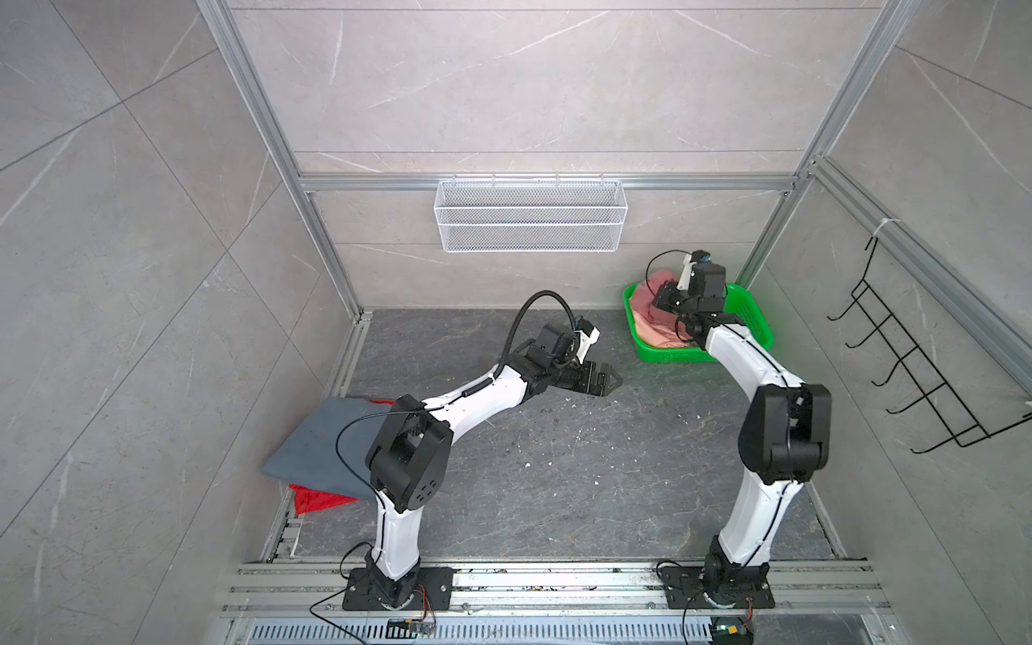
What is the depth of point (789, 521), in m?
0.832
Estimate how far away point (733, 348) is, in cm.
63.7
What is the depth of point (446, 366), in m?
1.098
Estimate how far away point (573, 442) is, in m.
0.950
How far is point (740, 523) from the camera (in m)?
0.624
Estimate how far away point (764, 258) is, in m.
1.096
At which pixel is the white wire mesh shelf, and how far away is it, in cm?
(503, 221), 95.5 cm
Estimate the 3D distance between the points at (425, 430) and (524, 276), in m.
0.732
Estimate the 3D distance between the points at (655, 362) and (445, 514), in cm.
67.2
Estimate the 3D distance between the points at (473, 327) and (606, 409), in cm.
46.3
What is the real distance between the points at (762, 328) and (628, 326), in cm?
36.7
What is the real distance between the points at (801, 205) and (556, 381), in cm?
77.5
